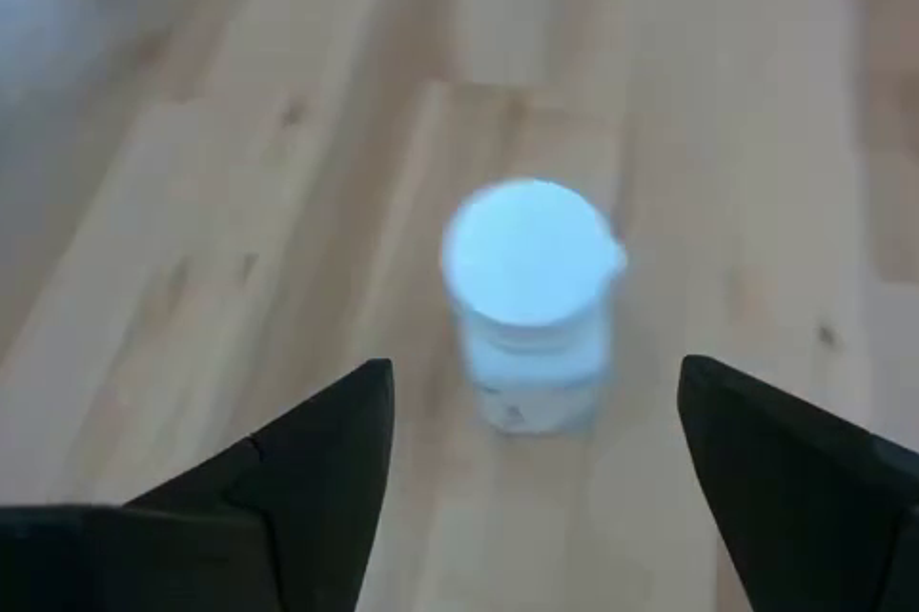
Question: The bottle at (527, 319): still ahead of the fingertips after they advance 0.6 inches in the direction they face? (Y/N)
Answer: Y

